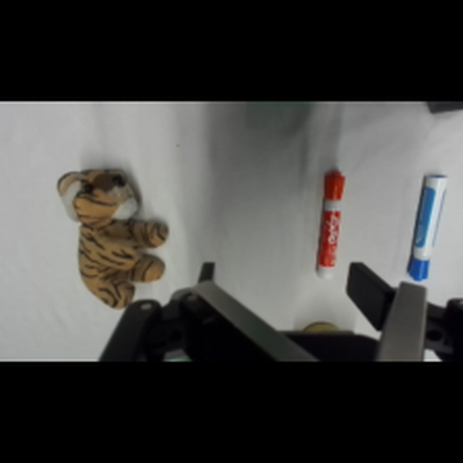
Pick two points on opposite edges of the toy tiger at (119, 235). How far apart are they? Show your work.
Real size ~ 12.3 cm
Endpoints: (101, 169), (134, 289)
Size in pixels = sqrt((134 - 101)**2 + (289 - 169)**2) = 124 px
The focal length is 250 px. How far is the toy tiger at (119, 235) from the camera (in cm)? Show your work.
Depth = focal length * real size / size in pixels = 250 * 12.3 / 124 = 24.8 cm
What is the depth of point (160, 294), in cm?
32.6
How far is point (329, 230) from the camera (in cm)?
29.0
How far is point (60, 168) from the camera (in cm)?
27.3
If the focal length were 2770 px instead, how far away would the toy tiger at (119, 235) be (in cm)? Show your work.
Depth = focal length * real size / size in pixels = 2770 * 12.3 / 124 = 274.8 cm
